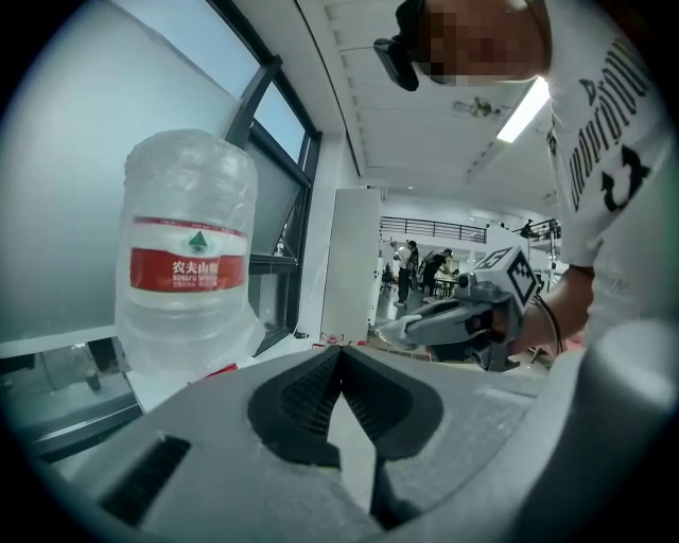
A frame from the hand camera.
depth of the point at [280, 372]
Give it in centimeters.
6.7 cm, roughly.
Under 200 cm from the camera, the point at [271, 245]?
yes
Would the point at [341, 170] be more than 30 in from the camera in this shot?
yes
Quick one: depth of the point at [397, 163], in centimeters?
It's roughly 234.5 cm from the lens.
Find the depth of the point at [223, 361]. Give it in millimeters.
Roughly 244 mm from the viewpoint.
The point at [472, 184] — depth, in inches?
That's 83.9 in.
